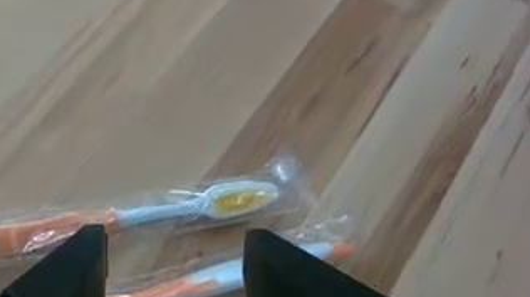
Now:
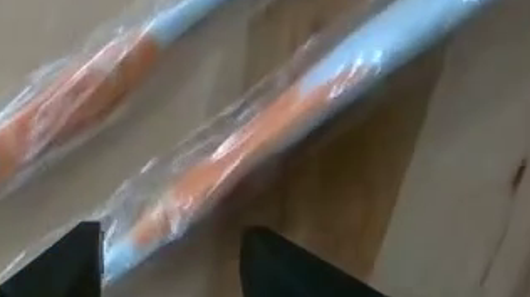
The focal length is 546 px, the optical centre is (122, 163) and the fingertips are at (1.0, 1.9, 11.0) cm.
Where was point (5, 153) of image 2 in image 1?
[6, 243]
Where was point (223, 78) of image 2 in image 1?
[147, 258]
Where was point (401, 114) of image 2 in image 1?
out of view
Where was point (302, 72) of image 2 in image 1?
[189, 272]
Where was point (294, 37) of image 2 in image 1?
[186, 255]
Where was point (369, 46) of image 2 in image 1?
[225, 274]
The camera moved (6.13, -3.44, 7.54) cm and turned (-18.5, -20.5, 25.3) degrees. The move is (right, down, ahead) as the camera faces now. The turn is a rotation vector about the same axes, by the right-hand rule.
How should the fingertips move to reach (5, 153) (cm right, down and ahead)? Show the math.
Match in image 1: (6, 243)
Lens distortion: small
Without the rotation = (6, 243) rotated by (18.5, 20.5, -25.3) degrees = (205, 68)
Disparity in x = 205 − 5 = 200 px
Pixels from centre = 205 − 122 = 83 px
Depth = (focal length × move right − pixels from centre × move ahead) ÷ disparity = (546 × 6.13 − 83 × 7.54) ÷ 200 = (3346.98 − 625.82) ÷ 200 = 2721.16 ÷ 200 = 13.6 cm
Right of the camera = (x − centre x) × depth ÷ focal length = (5 − 122) × 13.6 ÷ 546 = -2.9 cm
Down from the camera = (y − centre y) × depth ÷ focal length = (153 − 163) × 13.6 ÷ 546 = -0.2 cm
Offset = (right, down, depth) − fingertips = (-2.9, -0.2, 13.6) − (1.0, 1.9, 11.0) = (-3.9, -2.1, 2.6) cm
Is that point where the fingertips would close? no
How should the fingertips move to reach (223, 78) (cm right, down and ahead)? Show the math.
Match in image 1: (147, 258)
Lens distortion: small
Without the rotation = (147, 258) rotated by (18.5, 20.5, -25.3) degrees = (353, 16)
Disparity in x = 353 − 223 = 130 px
Pixels from centre = 353 − 122 = 231 px
Depth = (focal length × move right − pixels from centre × move ahead) ÷ disparity = (546 × 6.13 − 231 × 7.54) ÷ 130 = (3346.98 − 1741.74) ÷ 130 = 1605.24 ÷ 130 = 12.3 cm
Right of the camera = (x − centre x) × depth ÷ focal length = (223 − 122) × 12.3 ÷ 546 = 2.3 cm
Down from the camera = (y − centre y) × depth ÷ focal length = (78 − 163) × 12.3 ÷ 546 = -1.9 cm
Offset = (right, down, depth) − fingertips = (2.3, -1.9, 12.3) − (1.0, 1.9, 11.0) = (1.3, -3.8, 1.3) cm
Is that point where the fingertips would close? no
